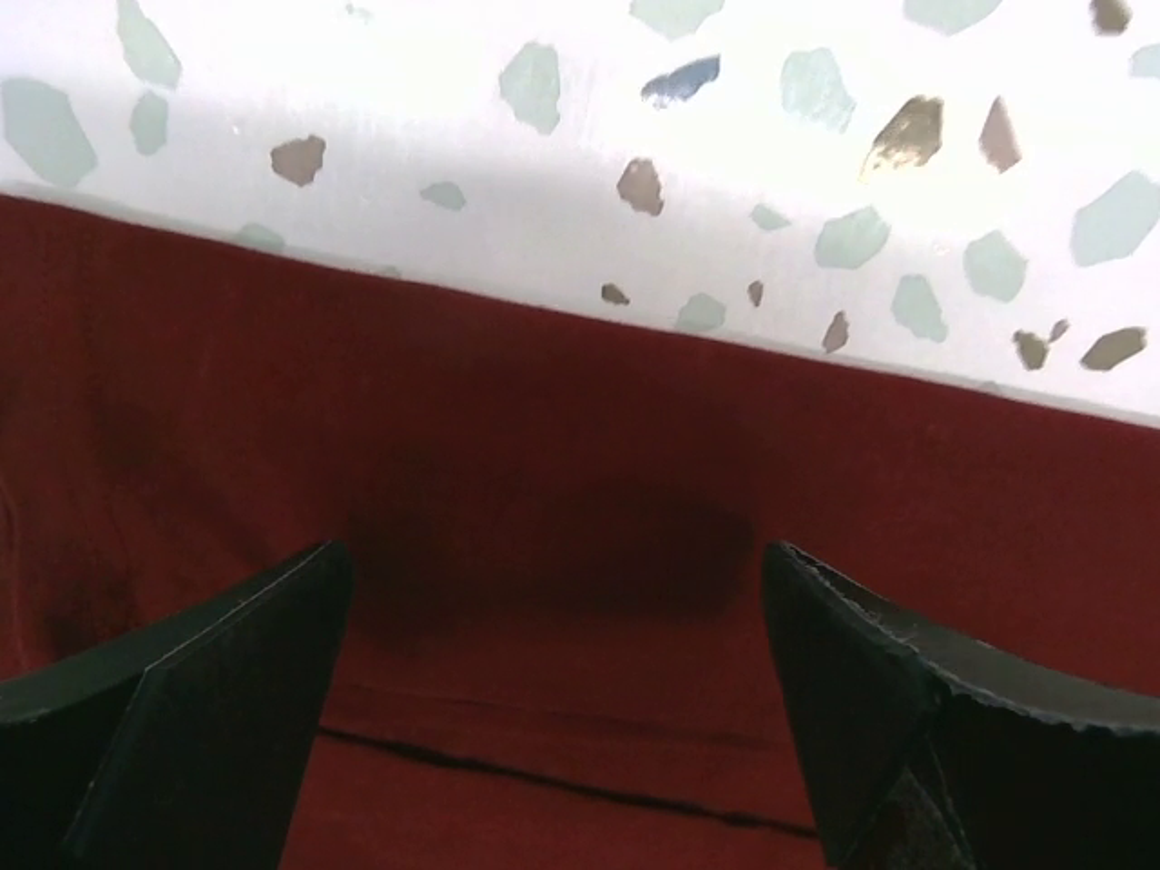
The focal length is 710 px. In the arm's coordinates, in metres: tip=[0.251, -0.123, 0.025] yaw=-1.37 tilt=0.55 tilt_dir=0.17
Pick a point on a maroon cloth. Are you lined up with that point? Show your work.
Maroon cloth: pixel (557, 490)
Going straight down, the gripper lands at: (553, 536)
Gap right in the image ≈ 0.001 m
Gap up in the image ≈ 0.010 m
Image right, in the arm's axes = (cos(yaw), sin(yaw)) = (cos(-1.37), sin(-1.37)) = (0.199, -0.980)
Image up, in the arm's axes = (-sin(yaw), cos(yaw)) = (0.980, 0.199)
Move = gap right × image right + gap up × image up = 0.001 × (0.199, -0.980) + 0.010 × (0.980, 0.199) = (0.010, 0.001) m
Goal = tip + move = (0.251, -0.123) + (0.010, 0.001) = (0.261, -0.122) m
Length of the move = √(0.010² + 0.001²) = 0.010 m
Lined up (within 0.02 m)? 0.010 < 0.02, so yes
